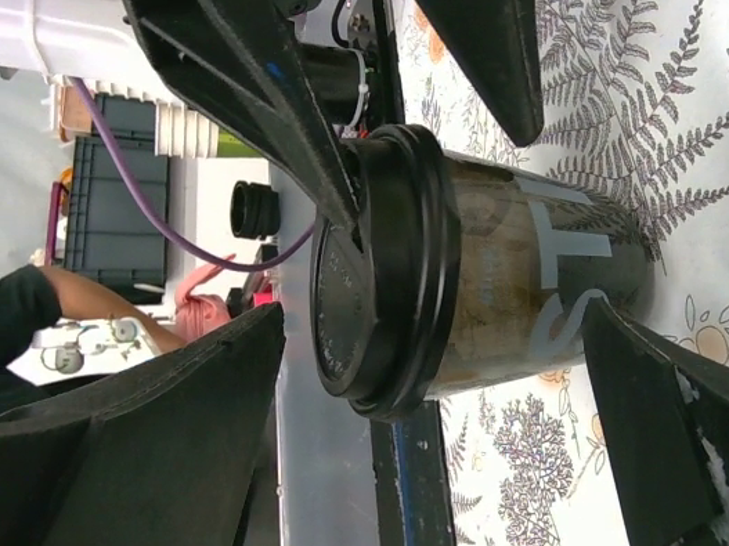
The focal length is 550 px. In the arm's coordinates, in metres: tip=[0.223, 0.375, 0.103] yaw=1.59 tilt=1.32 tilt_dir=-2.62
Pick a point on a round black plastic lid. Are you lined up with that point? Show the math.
Round black plastic lid: pixel (376, 273)
Going straight down, the gripper lands at: (433, 313)
Gap right in the image ≈ 0.011 m (as if seen from straight overhead; perspective puts the point's pixel left of the landing spot)
Gap up in the image ≈ 0.009 m
Image right, in the arm's axes = (cos(yaw), sin(yaw)) = (cos(1.59), sin(1.59)) = (-0.019, 1.000)
Image up, in the arm's axes = (-sin(yaw), cos(yaw)) = (-1.000, -0.019)
Move = gap right * image right + gap up * image up = 0.011 * (-0.019, 1.000) + 0.009 * (-1.000, -0.019) = (-0.009, 0.011) m
Goal = tip + move = (0.223, 0.375) + (-0.009, 0.011) = (0.214, 0.386) m
Distance to move = sqrt((-0.009)^2 + 0.011^2) = 0.014 m
Lined up (within 0.02 m)? 0.014 < 0.02, so yes
